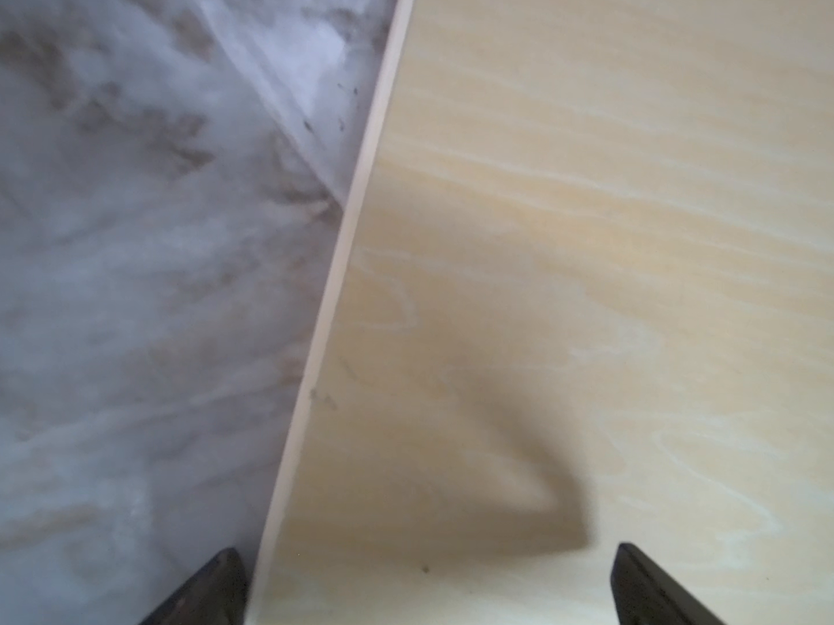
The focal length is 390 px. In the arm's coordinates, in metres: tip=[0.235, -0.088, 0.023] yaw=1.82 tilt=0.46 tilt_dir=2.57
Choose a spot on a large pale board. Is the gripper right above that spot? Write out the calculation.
Large pale board: pixel (659, 329)
Going straight down, the gripper lands at: (428, 559)
Error right in the picture ≈ 0.062 m
Error up in the picture ≈ 0.053 m
Picture right, in the arm's axes = (cos(yaw), sin(yaw)) = (cos(1.82), sin(1.82)) = (-0.247, 0.969)
Picture up, in the arm's axes = (-sin(yaw), cos(yaw)) = (-0.969, -0.247)
Move = error right * picture right + error up * picture up = 0.062 * (-0.247, 0.969) + 0.053 * (-0.969, -0.247) = (-0.067, 0.047) m
New position = tip + move = (0.235, -0.088) + (-0.067, 0.047) = (0.168, -0.041) m
Distance to move = sqrt((-0.067)^2 + 0.047^2) = 0.082 m
Lined up (within 0.02 m)? 0.082 >= 0.02, so no
